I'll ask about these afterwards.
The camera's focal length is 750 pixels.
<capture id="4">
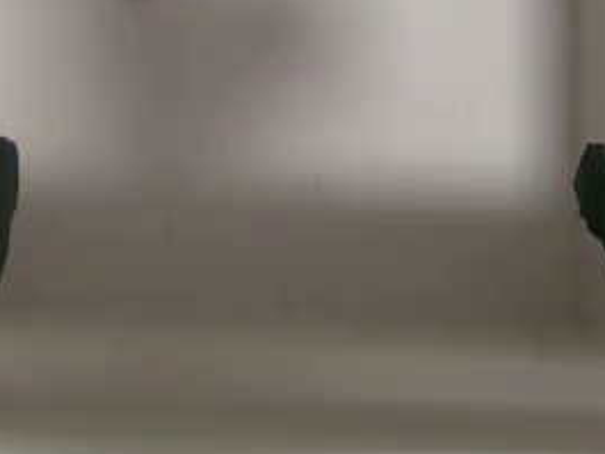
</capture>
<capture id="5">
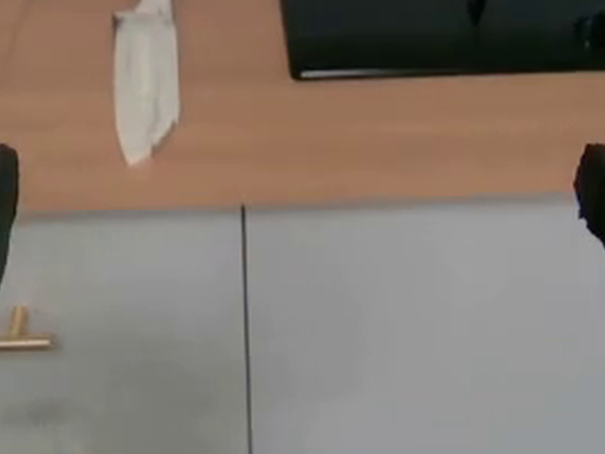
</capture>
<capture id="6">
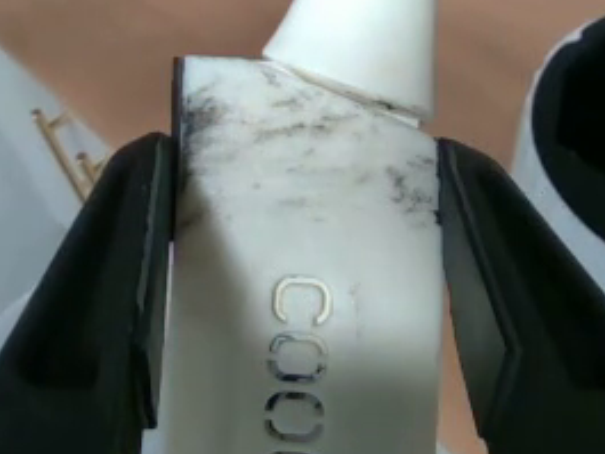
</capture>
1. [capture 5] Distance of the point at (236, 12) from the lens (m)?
about 0.532 metres
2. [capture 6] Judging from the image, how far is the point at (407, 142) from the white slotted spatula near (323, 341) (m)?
about 0.036 metres
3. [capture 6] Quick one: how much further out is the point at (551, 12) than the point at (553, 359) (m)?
about 0.529 metres
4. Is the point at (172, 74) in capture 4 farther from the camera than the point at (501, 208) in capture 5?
nope
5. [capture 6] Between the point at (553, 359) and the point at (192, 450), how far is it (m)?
about 0.059 metres
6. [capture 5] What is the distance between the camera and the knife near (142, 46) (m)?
about 0.480 metres
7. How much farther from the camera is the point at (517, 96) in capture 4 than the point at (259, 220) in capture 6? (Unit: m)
0.259 metres
